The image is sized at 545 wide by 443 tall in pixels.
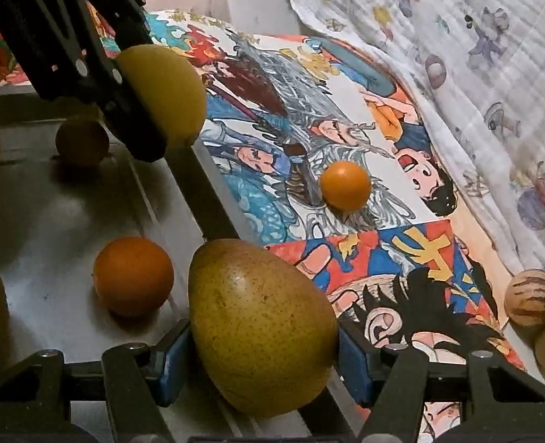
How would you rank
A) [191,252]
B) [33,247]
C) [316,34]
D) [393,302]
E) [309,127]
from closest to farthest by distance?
[33,247] < [191,252] < [393,302] < [309,127] < [316,34]

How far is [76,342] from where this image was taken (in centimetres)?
14.3

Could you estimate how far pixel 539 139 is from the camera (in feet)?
1.00

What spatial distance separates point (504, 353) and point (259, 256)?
0.747 ft

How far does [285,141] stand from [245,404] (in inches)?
8.46

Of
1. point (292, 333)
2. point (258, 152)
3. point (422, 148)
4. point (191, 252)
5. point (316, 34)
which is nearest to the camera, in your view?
point (292, 333)

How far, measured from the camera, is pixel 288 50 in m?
0.39

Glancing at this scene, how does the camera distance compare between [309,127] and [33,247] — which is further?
[309,127]

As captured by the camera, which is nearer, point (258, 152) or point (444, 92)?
point (258, 152)

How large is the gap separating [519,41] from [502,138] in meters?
0.10

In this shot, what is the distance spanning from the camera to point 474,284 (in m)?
0.29

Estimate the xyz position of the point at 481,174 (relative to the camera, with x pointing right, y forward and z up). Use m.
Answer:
(0.209, 0.356, 0.048)

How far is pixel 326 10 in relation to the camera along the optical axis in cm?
53.0

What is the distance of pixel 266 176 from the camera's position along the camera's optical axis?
26.4 cm

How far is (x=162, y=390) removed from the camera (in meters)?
0.10

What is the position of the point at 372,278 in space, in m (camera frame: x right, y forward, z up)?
(0.063, 0.244, -0.036)

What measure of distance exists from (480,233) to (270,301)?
0.30 m

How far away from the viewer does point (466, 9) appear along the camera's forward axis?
0.35 meters

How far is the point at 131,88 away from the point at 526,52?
0.36 metres

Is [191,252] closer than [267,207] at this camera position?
Yes

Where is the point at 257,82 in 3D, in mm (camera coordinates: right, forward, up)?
(-13, 326, 119)

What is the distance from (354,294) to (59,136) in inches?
7.42

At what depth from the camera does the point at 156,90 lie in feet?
0.59
